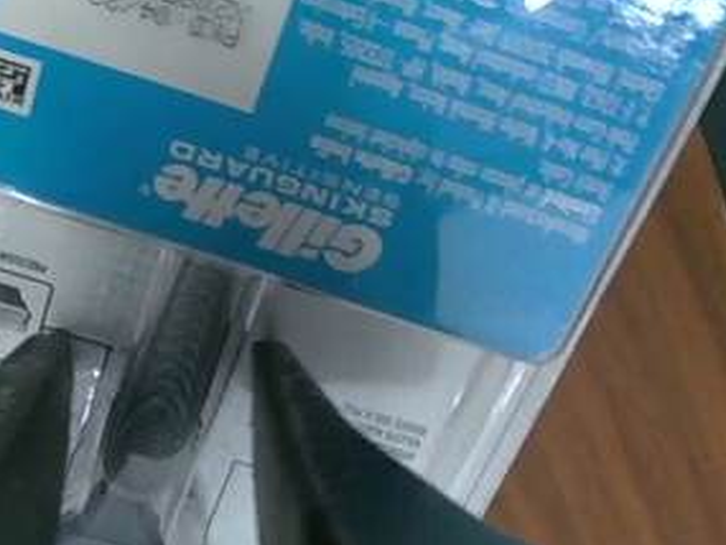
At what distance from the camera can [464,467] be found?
6.22 inches

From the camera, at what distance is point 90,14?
10.8 cm

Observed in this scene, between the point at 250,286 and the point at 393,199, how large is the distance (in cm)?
3.2

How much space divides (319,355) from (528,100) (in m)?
0.054

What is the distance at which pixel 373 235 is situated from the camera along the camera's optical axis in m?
0.122

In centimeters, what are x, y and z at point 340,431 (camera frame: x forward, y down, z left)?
(10.7, 1.7, 0.3)

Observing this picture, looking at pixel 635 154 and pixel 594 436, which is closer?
pixel 635 154

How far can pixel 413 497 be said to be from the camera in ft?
0.298

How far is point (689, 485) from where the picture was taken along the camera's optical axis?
0.549 feet

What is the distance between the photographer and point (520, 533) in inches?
6.71

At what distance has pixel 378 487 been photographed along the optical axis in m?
0.092

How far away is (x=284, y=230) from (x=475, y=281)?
2.4 centimetres

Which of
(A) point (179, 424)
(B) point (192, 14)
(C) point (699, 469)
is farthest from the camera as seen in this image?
(C) point (699, 469)

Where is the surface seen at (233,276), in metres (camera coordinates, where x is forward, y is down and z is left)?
(0.143, 0.001, 0.019)

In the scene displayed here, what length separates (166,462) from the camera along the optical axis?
0.474 ft

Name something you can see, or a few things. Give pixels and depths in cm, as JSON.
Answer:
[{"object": "raised razor bubble", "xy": [161, 355], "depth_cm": 14.4}]

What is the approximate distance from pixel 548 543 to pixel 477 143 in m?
0.082

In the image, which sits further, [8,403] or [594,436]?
[594,436]
